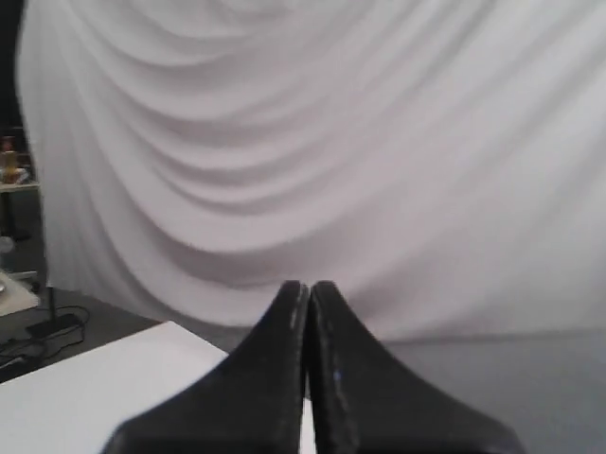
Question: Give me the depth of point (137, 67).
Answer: 125.9 cm.

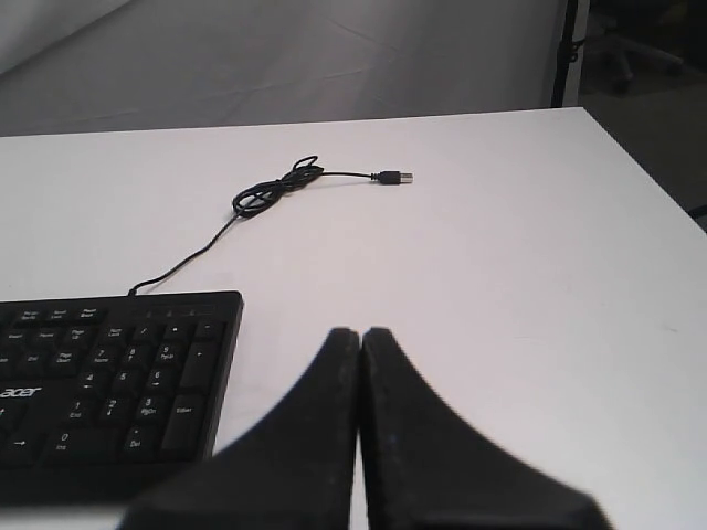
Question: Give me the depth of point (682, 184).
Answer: 188.5 cm.

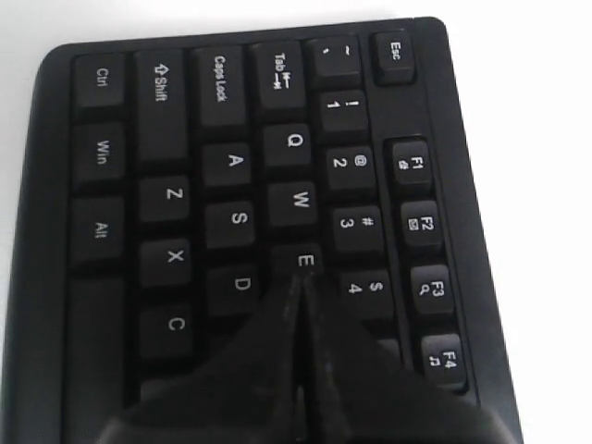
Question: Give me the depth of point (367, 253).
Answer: 13.1 cm.

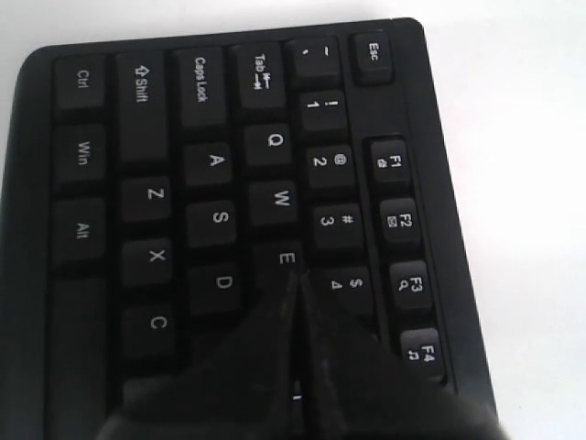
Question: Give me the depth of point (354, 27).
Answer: 15.2 cm.

